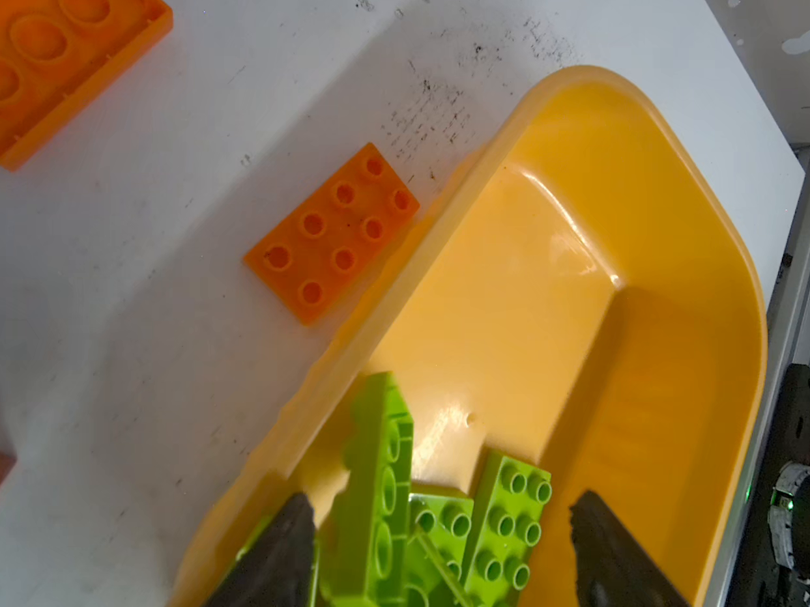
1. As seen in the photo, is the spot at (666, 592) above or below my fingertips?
Below.
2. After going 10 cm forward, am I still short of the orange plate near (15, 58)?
No.
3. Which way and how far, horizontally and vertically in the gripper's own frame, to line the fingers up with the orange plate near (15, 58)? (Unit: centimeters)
Left: 11.5 cm, up: 8.0 cm.
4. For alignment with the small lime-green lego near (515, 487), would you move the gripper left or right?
Right.
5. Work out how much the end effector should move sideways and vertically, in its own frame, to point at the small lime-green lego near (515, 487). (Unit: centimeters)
Right: 3.3 cm, down: 7.7 cm.
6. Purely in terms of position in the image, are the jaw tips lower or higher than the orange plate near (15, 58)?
Lower.
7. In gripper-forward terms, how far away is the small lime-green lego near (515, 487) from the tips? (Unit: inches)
2.6 in.
